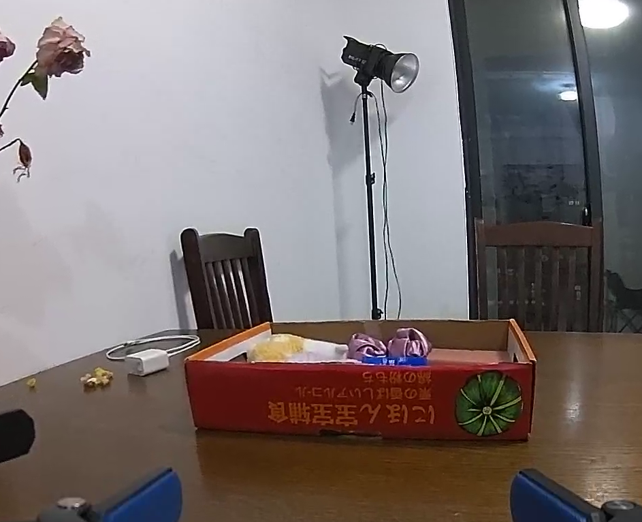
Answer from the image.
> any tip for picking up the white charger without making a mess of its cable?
grip the white block and gather up the cable with it so it doesn't drag or snag.
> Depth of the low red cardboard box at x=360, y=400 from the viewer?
43cm.
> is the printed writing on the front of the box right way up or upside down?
upside down
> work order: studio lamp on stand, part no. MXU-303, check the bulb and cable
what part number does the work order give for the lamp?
MXU-303
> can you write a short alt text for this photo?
a shallow red box with a few items inside sits on a dark wooden table, with chairs and a lamp on a stand behind it.
